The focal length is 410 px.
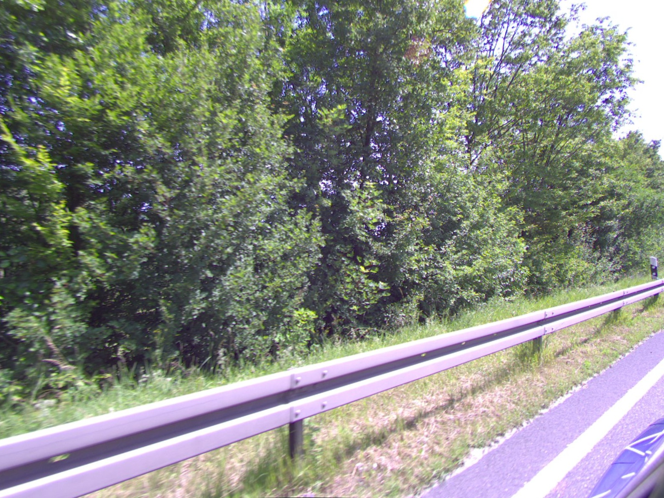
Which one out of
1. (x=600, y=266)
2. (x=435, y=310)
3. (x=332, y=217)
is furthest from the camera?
(x=600, y=266)

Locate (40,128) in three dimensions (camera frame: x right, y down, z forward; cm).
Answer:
(-372, -147, 502)

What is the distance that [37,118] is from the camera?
4709 millimetres

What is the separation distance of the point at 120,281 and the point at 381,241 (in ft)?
17.5

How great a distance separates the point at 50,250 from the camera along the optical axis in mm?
4452

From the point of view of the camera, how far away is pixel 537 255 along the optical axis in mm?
14545

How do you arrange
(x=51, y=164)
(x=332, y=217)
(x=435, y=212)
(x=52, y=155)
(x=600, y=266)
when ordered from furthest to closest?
(x=600, y=266)
(x=435, y=212)
(x=332, y=217)
(x=52, y=155)
(x=51, y=164)

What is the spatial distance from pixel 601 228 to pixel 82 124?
79.7 feet

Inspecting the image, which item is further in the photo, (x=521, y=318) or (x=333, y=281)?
(x=521, y=318)

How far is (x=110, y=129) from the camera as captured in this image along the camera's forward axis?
16.4 ft

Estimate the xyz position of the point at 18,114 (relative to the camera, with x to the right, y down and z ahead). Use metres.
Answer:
(-3.24, -1.34, 4.08)

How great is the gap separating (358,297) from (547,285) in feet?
32.4

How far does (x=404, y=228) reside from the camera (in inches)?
319

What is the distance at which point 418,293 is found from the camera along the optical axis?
8660 millimetres

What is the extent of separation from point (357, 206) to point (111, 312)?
13.4 ft

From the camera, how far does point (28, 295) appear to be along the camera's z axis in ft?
14.6

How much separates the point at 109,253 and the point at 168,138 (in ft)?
4.79

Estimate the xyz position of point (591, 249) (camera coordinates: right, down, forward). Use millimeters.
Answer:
(11642, 28, 19235)

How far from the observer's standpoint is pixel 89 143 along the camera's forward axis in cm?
462

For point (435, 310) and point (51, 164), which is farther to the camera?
point (435, 310)

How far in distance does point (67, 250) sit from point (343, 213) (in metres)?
4.57

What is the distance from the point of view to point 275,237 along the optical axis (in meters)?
6.43
